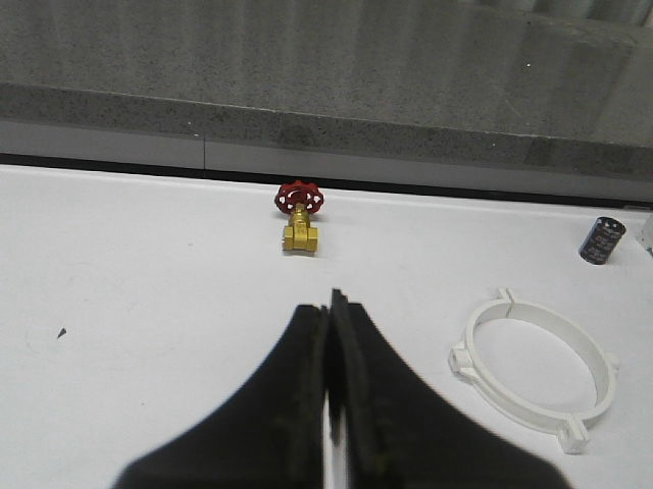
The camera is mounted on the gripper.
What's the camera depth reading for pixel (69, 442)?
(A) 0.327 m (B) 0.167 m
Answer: A
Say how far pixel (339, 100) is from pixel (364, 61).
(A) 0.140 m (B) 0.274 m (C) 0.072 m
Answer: A
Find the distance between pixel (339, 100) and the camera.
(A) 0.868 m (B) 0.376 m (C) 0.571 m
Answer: C
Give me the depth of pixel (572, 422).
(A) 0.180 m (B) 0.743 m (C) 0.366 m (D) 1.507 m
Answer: C
